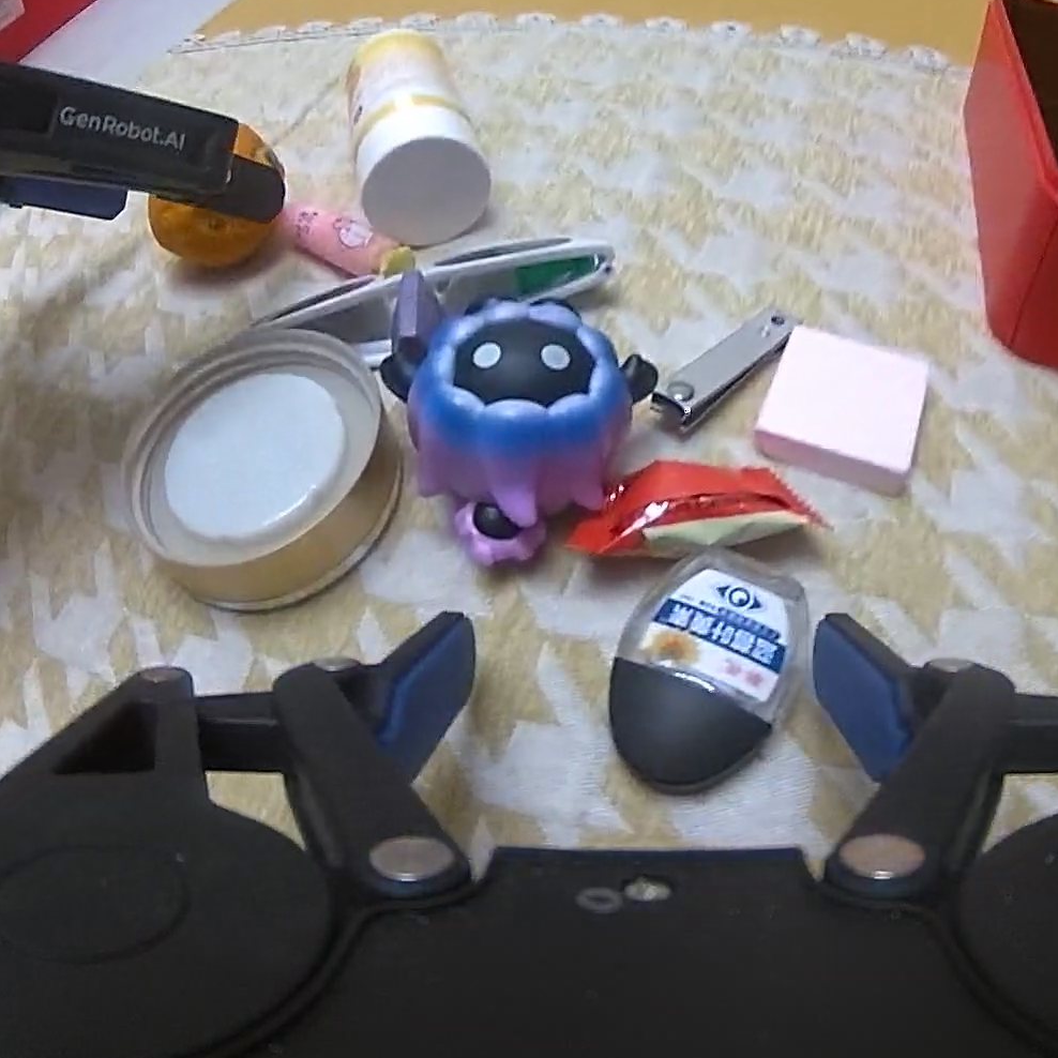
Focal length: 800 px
Camera-wise, the block seen at (842, 410) or the purple toy seen at (520, 395), which is closer?
=> purple toy
how wide the block seen at (842, 410) is in centimeters? Number only.
=> 4.2
I'd like to know the distance between the purple toy seen at (520, 395) and the block seen at (842, 410). Answer in centimeters. Number only.
=> 8.9
